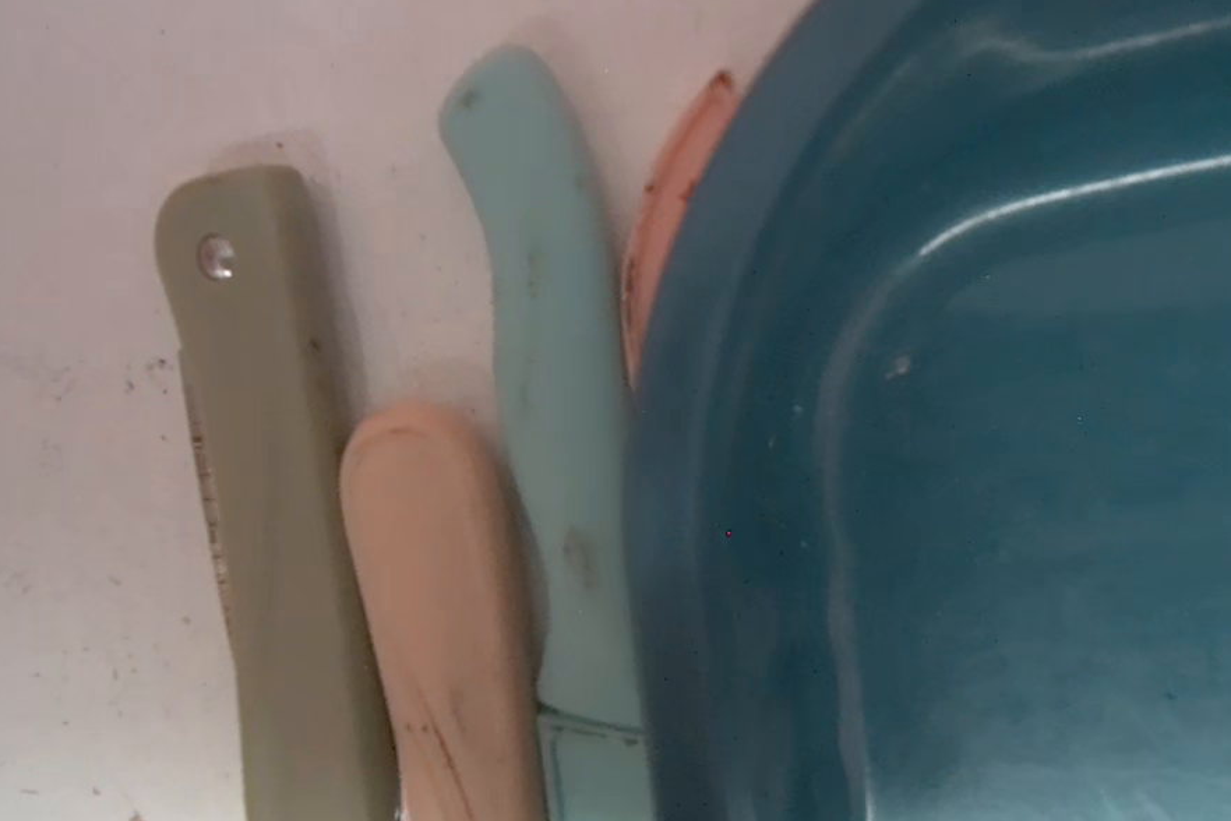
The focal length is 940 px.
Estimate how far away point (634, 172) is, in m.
0.130
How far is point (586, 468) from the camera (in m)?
0.127
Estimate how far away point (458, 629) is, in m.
0.126
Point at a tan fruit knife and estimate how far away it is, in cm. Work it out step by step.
Position in the image: (430, 513)
Edges: (399, 764), (536, 743)
Apparent span = sqrt((536 - 399)^2 + (764 - 743)^2) = 139 px
Real span: about 1.9 cm
Distance from the camera = focal length * real span / apparent span = 940 * 1.9 / 139 = 12.8 cm
